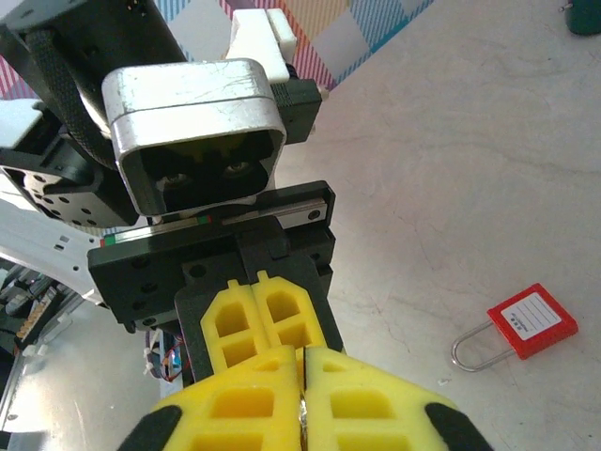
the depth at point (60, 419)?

approximately 605 mm

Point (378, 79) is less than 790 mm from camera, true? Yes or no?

yes

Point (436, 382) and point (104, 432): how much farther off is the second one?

approximately 219 mm

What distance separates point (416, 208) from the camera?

approximately 415 mm

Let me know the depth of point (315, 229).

approximately 174 mm

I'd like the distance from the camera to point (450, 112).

approximately 465 mm

